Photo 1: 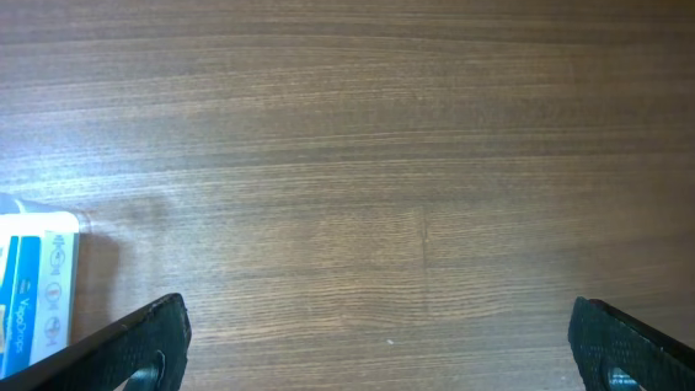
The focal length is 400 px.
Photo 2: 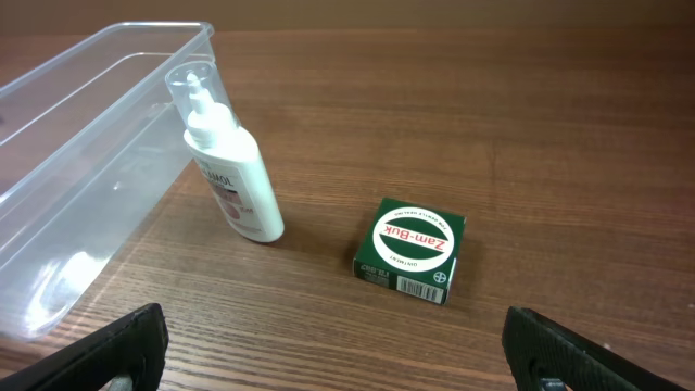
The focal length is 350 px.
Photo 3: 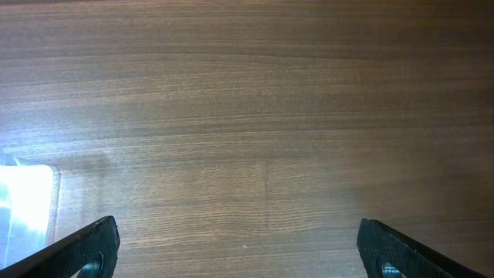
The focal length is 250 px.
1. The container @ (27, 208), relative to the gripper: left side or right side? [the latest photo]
left
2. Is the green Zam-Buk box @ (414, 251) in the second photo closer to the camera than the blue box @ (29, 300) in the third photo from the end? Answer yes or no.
yes
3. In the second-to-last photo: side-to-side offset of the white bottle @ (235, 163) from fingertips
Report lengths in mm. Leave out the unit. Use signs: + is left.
69
